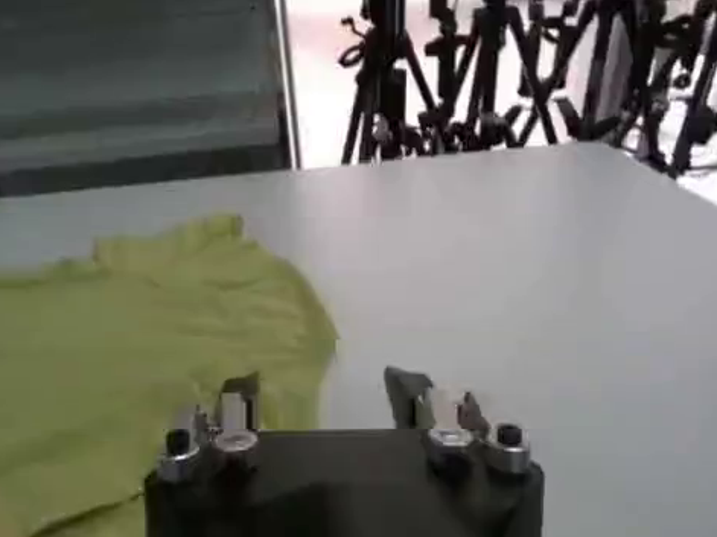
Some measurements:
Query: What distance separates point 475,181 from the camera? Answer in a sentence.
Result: The distance from the camera to point 475,181 is 57.9 centimetres.
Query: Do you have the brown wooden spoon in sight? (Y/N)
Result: N.
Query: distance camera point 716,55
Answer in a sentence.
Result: Looking through the camera, point 716,55 is about 125.6 centimetres away.
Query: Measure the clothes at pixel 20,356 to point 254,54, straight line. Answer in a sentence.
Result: A straight line from the clothes at pixel 20,356 to point 254,54 would be 117.9 centimetres long.
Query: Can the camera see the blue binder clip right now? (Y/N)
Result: N.
